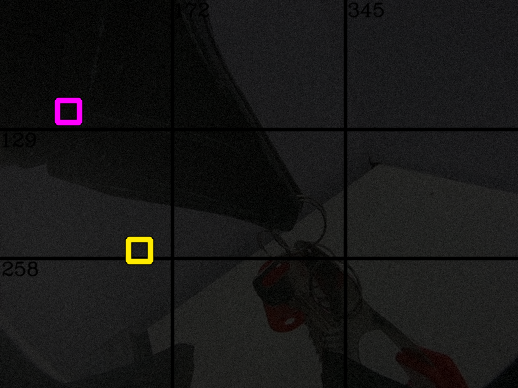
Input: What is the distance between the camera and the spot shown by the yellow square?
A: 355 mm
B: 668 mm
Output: B
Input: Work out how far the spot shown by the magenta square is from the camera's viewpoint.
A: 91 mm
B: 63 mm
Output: A
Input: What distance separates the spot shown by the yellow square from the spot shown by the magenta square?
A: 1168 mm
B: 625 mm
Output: B
